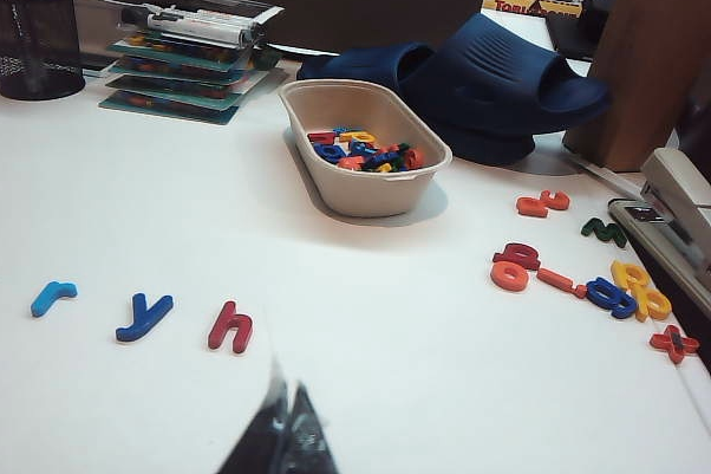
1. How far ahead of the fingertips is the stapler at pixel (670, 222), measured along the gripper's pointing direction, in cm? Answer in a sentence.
For the fingertips to be even with the stapler at pixel (670, 222), the arm must advance 27.8 cm.
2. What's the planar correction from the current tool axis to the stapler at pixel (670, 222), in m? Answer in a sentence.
The in-plane displacement from the gripper axis to the stapler at pixel (670, 222) amounts to 0.253 m right and 0.154 m down.
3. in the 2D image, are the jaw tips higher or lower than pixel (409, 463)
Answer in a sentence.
The jaw tips are higher in the 2D image.
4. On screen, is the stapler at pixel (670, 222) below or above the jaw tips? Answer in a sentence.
The stapler at pixel (670, 222) appears above the jaw tips in the photo.
